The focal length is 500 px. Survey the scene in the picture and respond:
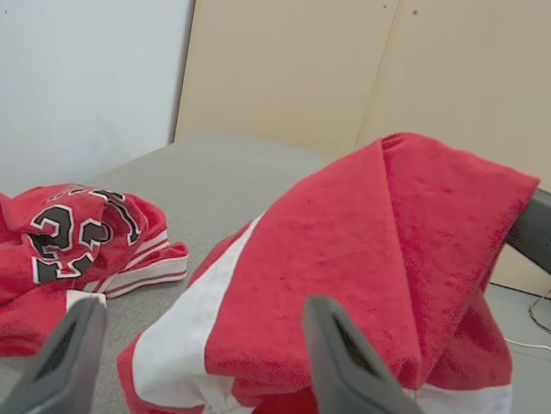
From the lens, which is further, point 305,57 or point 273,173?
point 305,57

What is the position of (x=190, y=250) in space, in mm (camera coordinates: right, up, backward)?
(-86, -44, -499)

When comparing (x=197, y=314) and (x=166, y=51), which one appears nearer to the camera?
(x=197, y=314)

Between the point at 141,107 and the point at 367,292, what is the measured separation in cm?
125.6

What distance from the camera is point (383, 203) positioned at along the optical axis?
0.649 ft

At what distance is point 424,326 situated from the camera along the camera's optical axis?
0.180 meters

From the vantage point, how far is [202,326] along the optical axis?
0.176 metres

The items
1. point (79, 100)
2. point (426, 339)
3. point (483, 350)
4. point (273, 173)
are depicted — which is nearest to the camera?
point (426, 339)

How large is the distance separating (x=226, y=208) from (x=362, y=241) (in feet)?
1.523

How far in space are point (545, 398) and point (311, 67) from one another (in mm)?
961

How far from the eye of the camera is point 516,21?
131.5cm

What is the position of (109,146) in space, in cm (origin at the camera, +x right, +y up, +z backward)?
(-41.3, 15.4, -121.4)

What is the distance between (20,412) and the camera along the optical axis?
2.57 inches

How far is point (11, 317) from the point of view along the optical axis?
32.0 centimetres

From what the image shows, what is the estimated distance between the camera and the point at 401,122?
1.407m

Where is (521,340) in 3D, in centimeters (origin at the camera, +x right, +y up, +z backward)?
(61.2, -33.8, -130.4)

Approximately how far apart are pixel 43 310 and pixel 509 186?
0.971 ft

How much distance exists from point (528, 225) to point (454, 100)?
126.9 cm

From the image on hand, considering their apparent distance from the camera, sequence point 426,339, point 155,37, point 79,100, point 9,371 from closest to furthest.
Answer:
point 426,339
point 9,371
point 79,100
point 155,37

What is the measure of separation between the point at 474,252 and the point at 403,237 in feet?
0.081

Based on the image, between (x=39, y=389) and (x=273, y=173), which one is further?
(x=273, y=173)

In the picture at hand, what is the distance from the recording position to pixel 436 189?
7.98 inches

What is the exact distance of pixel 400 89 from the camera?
54.72 inches
